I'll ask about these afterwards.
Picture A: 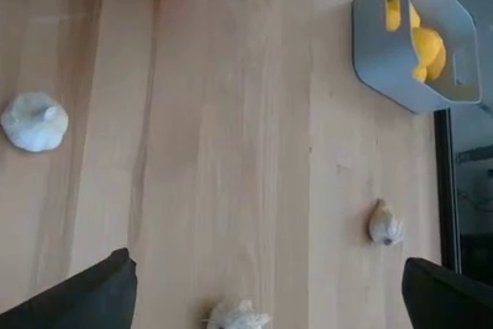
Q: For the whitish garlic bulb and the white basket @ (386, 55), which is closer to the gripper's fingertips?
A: The whitish garlic bulb.
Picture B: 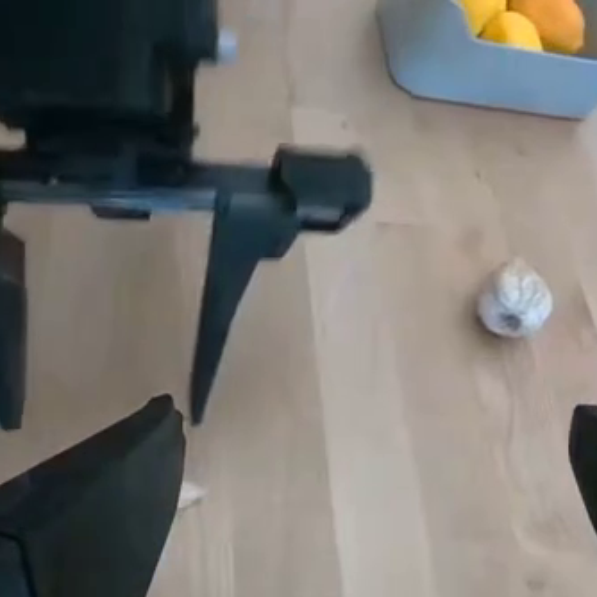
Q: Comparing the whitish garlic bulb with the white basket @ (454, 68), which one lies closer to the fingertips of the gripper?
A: The whitish garlic bulb.
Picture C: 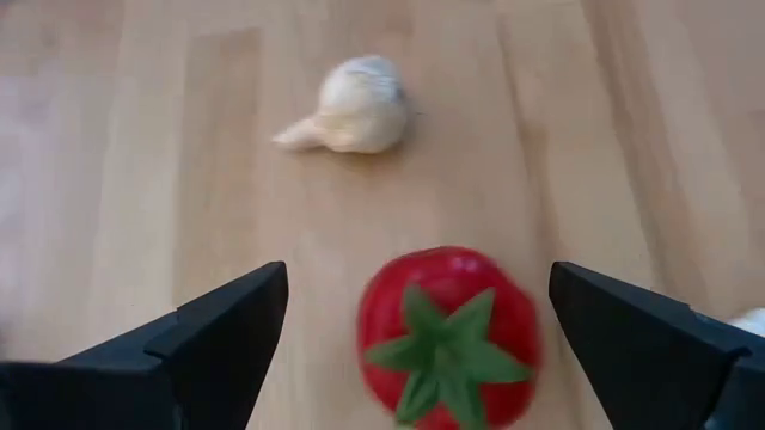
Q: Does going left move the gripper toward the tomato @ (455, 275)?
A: No.
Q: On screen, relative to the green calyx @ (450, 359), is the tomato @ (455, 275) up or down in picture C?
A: Up.
